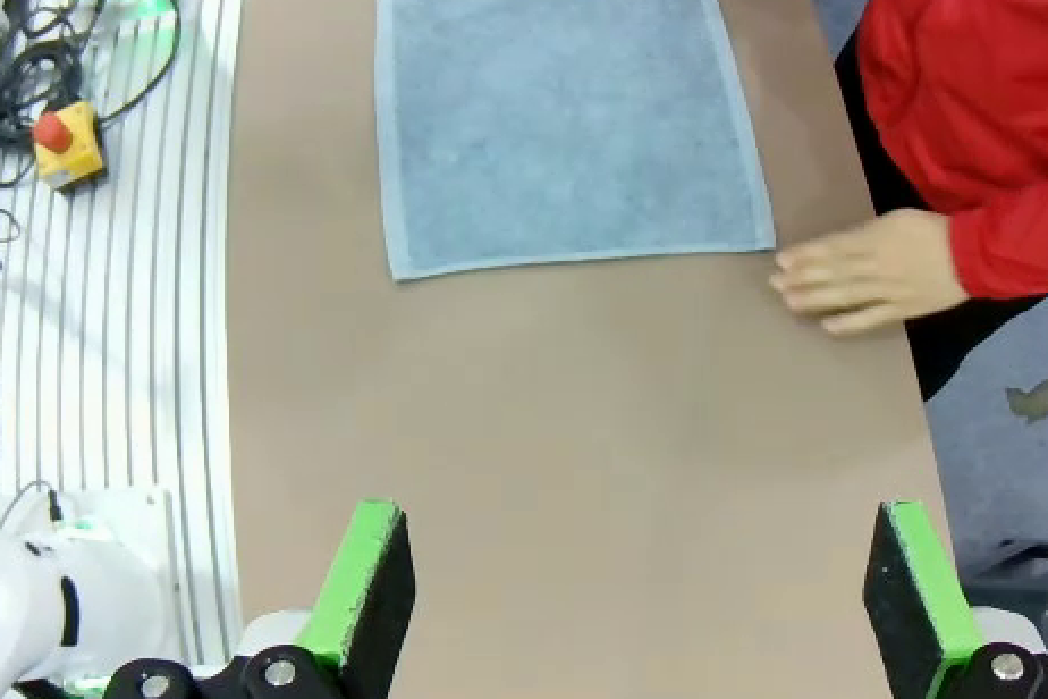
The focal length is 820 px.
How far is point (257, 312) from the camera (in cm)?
66.0
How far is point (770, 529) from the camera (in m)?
0.658
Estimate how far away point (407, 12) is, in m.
0.770
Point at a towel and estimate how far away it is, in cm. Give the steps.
Pixel: (565, 112)
Edges: (376, 123), (742, 93)
Apparent size = √((742 - 376)² + (123 - 93)²) = 367 px
Real size ≈ 35.4 cm
Depth = focal length · real size / apparent size = 820 · 35.4 / 367 = 79.1 cm
